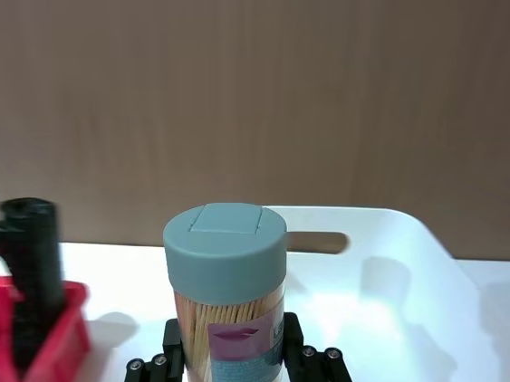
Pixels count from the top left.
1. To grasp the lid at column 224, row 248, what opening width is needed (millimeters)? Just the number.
42
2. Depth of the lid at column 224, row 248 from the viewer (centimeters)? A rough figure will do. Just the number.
12
